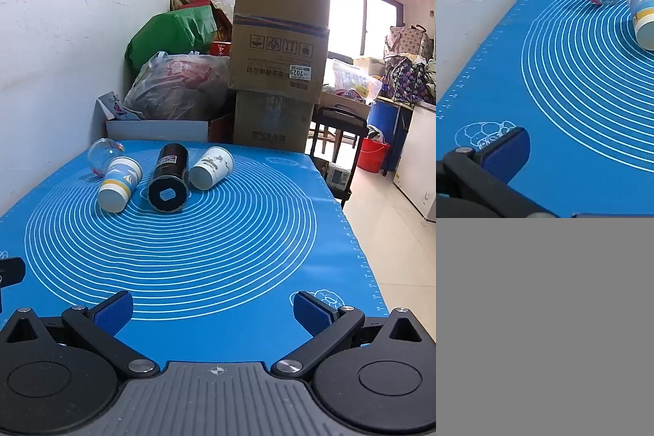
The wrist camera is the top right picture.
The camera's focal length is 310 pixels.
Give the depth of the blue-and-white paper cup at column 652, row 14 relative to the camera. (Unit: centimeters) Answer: Its depth is about 34.5 centimeters.
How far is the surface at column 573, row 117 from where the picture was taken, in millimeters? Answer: The surface at column 573, row 117 sits about 325 millimeters away.
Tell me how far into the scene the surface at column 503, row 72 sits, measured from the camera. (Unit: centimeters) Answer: Looks like 41.6 centimeters.
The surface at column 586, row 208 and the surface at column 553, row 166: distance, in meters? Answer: approx 0.054 meters
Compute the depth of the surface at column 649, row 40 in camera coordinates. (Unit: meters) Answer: 0.360 meters.
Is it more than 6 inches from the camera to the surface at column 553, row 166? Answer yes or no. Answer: Yes.
